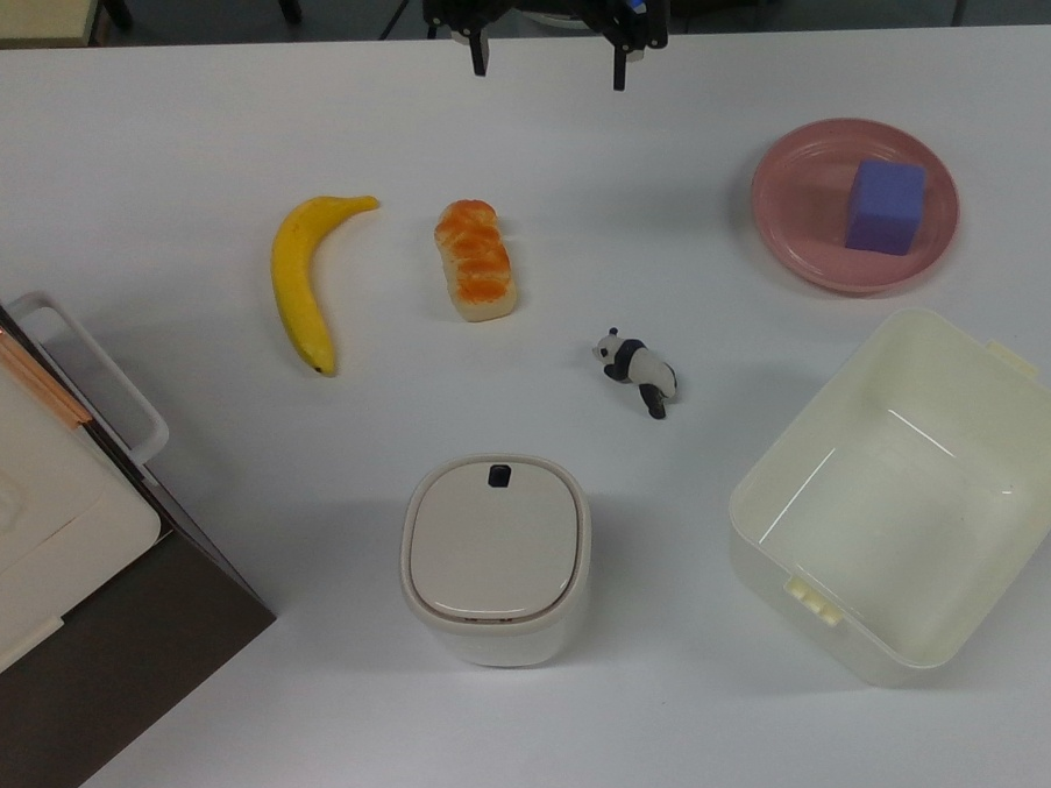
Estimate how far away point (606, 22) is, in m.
0.628
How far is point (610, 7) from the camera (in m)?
0.634
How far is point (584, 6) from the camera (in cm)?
61.5
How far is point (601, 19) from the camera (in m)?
0.625
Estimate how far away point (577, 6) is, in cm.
61.4
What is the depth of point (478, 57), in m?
0.672
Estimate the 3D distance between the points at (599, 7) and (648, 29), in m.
0.033
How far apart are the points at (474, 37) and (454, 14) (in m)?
0.018
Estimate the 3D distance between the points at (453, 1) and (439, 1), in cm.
1.8
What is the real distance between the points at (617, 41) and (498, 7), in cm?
7.5
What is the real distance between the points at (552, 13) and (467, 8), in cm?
5.7
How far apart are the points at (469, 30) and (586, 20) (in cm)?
7.7
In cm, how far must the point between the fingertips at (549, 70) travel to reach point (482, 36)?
5.0
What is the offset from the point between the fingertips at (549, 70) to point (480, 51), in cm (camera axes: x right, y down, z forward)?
-4.2, -0.3, -2.7
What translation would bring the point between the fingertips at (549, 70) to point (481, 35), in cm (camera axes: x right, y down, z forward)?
-4.1, -1.4, -2.6
